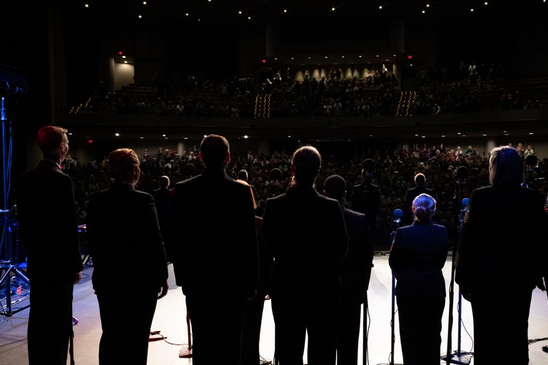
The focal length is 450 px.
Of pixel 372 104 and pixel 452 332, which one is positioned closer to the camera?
pixel 452 332

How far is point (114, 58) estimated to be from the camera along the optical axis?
80.0 feet

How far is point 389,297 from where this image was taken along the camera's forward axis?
576cm

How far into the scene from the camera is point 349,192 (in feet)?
43.4

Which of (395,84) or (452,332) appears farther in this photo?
(395,84)

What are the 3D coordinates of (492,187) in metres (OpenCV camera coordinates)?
(1.26, 0.03, 2.49)

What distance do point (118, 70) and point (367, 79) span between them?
13.1 m

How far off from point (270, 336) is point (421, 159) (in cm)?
1380

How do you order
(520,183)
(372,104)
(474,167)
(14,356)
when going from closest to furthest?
1. (520,183)
2. (14,356)
3. (474,167)
4. (372,104)

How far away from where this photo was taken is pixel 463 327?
4508 millimetres

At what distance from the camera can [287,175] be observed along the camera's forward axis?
1495 cm

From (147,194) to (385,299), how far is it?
406 centimetres

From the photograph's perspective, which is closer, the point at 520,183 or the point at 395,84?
the point at 520,183

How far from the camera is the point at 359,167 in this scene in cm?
1514

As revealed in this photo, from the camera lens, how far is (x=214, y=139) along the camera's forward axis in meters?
2.51

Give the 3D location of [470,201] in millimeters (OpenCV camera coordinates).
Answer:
(1141, 109, 2520)

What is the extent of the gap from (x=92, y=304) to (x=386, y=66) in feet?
73.5

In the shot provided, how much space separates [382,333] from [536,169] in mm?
11234

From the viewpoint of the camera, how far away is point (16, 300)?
592cm

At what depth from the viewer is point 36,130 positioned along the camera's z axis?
1698 cm

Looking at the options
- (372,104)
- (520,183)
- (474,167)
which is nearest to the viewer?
(520,183)

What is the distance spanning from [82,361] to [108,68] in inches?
885

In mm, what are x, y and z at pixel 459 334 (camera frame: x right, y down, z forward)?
(1582, 1295, 3660)
